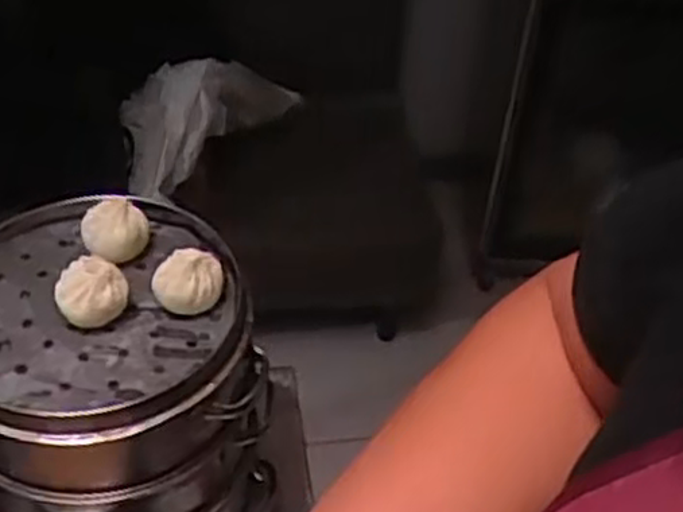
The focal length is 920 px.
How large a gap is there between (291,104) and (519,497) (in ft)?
5.58

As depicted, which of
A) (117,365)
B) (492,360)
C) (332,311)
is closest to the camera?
(492,360)

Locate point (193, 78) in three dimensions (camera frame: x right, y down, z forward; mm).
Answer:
(-279, -333, 1731)

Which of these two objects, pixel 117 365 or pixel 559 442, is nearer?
pixel 559 442

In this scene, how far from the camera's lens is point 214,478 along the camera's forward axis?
1.999 ft

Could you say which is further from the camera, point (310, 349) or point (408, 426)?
point (310, 349)

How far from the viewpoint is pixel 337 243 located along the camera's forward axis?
1.78 meters

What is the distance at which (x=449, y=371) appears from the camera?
1.426ft

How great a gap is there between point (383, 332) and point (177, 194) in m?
0.56

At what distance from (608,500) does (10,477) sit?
39.1 centimetres

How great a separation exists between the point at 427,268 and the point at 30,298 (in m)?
1.43

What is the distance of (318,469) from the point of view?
1773 millimetres

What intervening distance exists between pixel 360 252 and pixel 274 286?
190 mm

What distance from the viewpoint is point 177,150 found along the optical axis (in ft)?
5.44

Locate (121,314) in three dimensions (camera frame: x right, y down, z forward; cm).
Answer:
(-13.7, 3.7, 57.3)

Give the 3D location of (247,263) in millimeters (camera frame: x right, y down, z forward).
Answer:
(-182, 14, 1777)

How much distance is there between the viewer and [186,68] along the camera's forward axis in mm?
1749

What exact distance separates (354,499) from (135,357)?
0.21 metres

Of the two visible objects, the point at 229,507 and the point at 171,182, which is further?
the point at 171,182

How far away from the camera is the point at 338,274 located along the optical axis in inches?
74.04

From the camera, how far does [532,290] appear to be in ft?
1.47

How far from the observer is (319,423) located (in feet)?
6.14

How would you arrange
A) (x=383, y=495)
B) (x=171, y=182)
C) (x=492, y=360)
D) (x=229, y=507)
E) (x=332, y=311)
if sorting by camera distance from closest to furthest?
(x=383, y=495)
(x=492, y=360)
(x=229, y=507)
(x=171, y=182)
(x=332, y=311)
